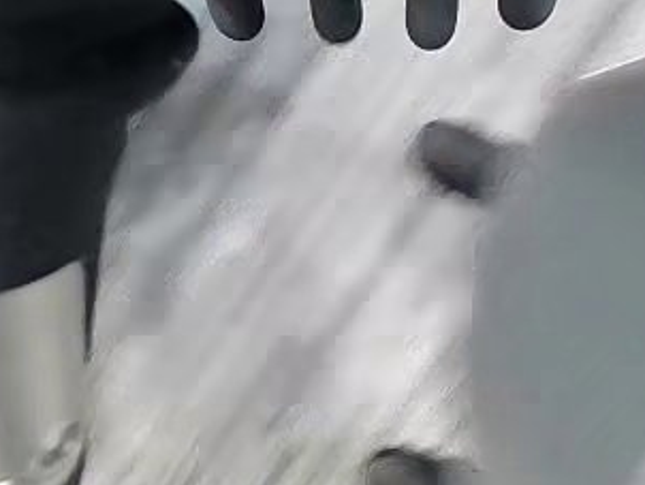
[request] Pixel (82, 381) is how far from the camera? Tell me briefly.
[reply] Somewhere near 8.2 centimetres.
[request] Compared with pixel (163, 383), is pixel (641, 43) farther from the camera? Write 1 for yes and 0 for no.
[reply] 0
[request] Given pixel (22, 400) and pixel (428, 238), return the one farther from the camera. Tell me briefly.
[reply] The farther one is pixel (428, 238).
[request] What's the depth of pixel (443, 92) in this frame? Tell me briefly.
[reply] Its depth is about 61.0 centimetres.
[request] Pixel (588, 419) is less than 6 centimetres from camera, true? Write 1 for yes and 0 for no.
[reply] 0
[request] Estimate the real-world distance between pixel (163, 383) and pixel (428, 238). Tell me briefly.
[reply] It comes to 30.1 centimetres.
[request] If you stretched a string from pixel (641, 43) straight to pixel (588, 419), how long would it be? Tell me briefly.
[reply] Approximately 57.7 centimetres.
